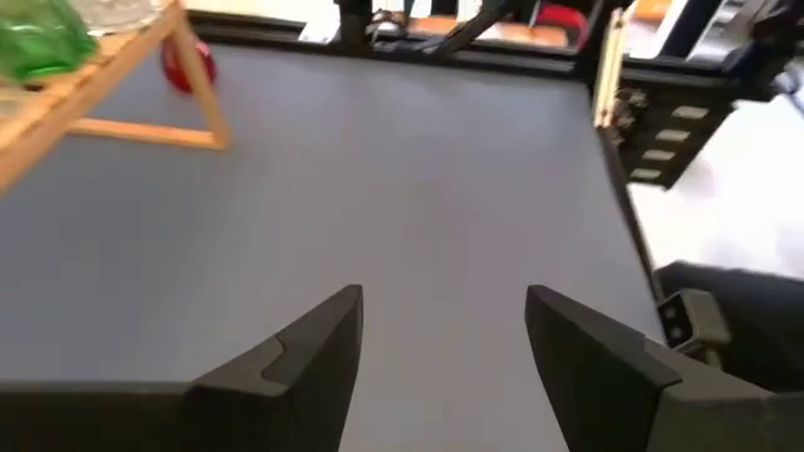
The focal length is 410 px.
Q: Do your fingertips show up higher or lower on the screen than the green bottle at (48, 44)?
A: In the picture, the fingertips appear lower than the green bottle at (48, 44).
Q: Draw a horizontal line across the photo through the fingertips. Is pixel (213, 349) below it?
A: Yes.
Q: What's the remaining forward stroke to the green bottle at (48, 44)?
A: 0.20 m.
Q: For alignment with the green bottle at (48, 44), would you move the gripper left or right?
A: Looks like left.
